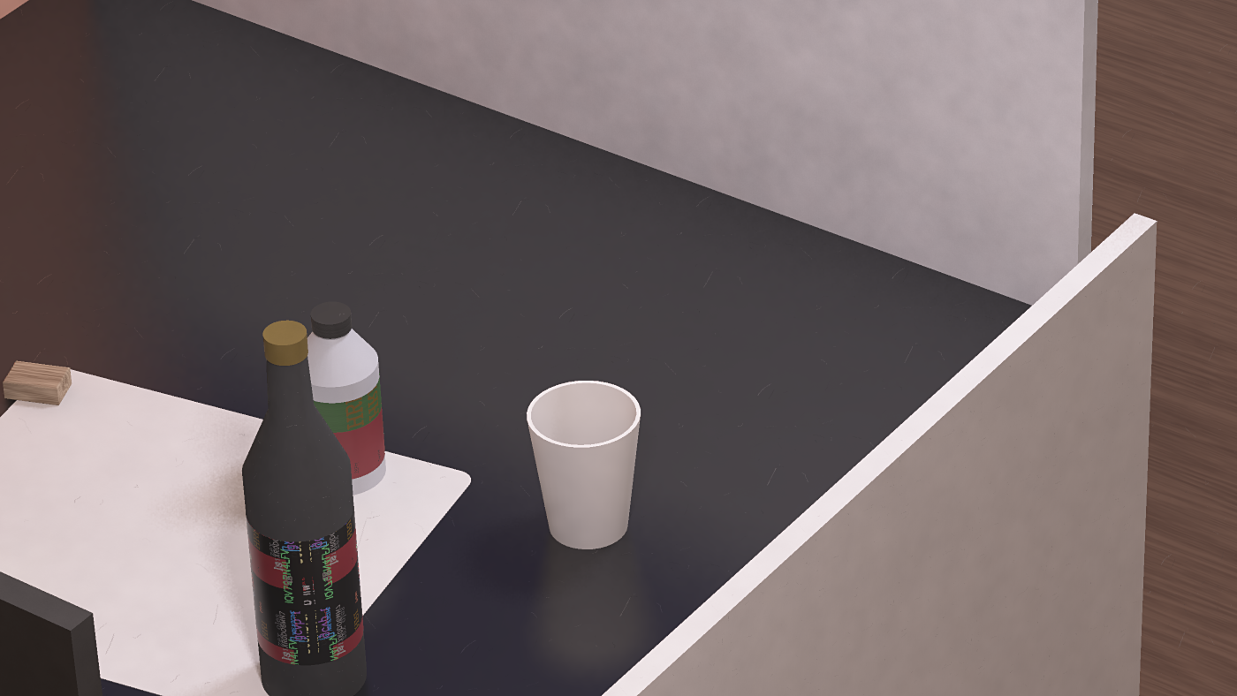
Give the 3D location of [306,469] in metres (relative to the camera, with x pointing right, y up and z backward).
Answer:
(-0.216, -0.084, -3.429)

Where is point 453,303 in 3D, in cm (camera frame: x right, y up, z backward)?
(-13.1, 3.6, -395.1)

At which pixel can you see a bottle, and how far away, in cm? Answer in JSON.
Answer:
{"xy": [302, 535], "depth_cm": 345.0}

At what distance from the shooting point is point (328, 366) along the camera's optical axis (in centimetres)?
368.6

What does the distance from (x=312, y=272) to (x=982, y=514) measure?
0.61m

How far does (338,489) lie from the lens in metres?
3.45

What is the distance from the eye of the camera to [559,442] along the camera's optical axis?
3695 mm

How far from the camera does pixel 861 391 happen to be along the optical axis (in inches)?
150.99

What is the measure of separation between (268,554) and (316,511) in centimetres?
5.3

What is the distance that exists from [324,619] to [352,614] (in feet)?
0.09

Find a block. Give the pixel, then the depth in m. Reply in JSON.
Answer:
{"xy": [37, 382], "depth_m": 3.849}

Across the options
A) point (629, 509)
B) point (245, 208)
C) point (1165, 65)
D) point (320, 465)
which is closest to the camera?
point (320, 465)

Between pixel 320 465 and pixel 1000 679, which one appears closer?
pixel 320 465

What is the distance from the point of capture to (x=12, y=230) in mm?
4057

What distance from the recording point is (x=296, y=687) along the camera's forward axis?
11.579ft

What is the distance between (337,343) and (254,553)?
10.10 inches

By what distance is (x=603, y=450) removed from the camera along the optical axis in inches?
142.47

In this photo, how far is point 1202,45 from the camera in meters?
5.95

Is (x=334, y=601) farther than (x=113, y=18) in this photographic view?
No
